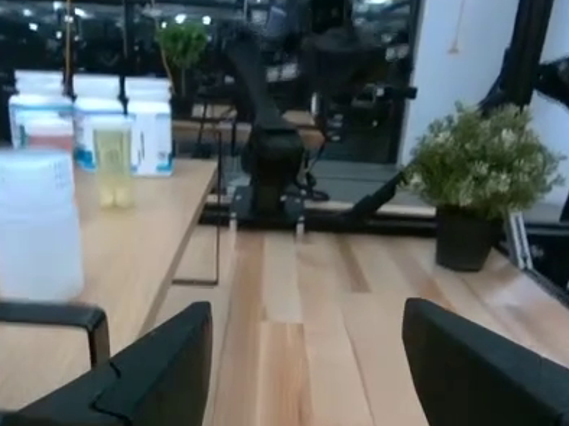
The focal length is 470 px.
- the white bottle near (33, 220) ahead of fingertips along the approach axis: 69 mm.
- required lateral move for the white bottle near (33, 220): Left.
